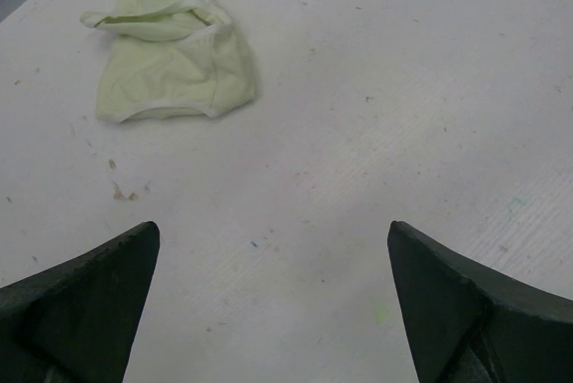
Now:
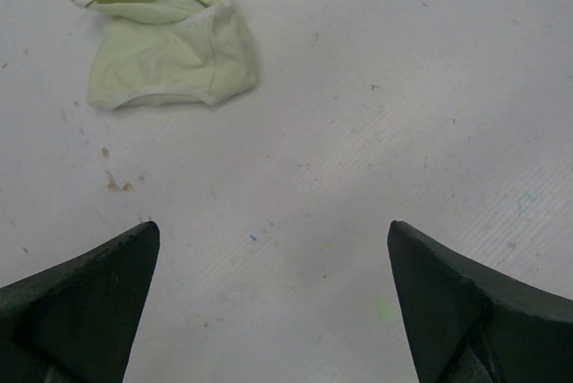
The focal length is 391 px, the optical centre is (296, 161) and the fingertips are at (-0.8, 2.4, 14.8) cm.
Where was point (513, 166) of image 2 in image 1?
[503, 172]
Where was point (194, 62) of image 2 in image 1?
[196, 77]
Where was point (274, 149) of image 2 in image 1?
[273, 159]
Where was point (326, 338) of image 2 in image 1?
[325, 341]
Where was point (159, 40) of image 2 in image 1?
[163, 57]
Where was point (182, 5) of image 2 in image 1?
[185, 24]
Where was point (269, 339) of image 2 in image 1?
[269, 343]
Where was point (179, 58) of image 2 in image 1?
[182, 73]
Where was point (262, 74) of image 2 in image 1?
[261, 87]
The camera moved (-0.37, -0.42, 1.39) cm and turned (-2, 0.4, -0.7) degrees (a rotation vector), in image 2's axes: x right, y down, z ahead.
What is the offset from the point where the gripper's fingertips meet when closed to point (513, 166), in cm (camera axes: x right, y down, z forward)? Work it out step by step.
Same point in image 1: (503, 172)
Lens distortion: small
Corrected for the turn = (503, 172) rotated by (2, -0.4, 0.7) degrees = (499, 161)
Parallax in x = 499 − 513 = -14 px
Pixels from centre = 499 − 296 = 203 px
Depth = (focal length × move right − pixels from centre × move ahead) ÷ parallax = (391 × (-0.37) − 203 × 1.39) ÷ (-14) = (-144.67 − 282.17) ÷ (-14) = -426.84 ÷ (-14) = 30.5 cm
Right of the camera ≈ 17.2 cm
Down from the camera ≈ 0.4 cm
Offset = (right, down, depth) − fingertips = (17.2, 0.4, 30.5) − (-0.8, 2.4, 14.8) = (18.0, -2.0, 15.7) cm
Would the fingertips close on that exact spot? no
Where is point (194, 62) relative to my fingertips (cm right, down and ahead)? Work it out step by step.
Same point in image 1: (196, 77)
Lens distortion: small
Corrected for the turn = (196, 77) rotated by (2, -0.4, 0.7) degrees = (193, 61)
Parallax in x = 193 − 194 = -1 px, too small to triangulate
Depth ≈ 31.6 cm
Right of the camera = (x − centre x) × depth ÷ focal length = (194 − 296) × 31.6 ÷ 391 = -8.2 cm
Down from the camera = (y − centre y) × depth ÷ focal length = (62 − 161) × 31.6 ÷ 391 = -8.0 cm
Offset = (right, down, depth) − fingertips = (-8.2, -8.0, 31.6) − (-0.8, 2.4, 14.8) = (-7.4, -10.4, 16.8) cm
Would the fingertips close on that exact spot? no
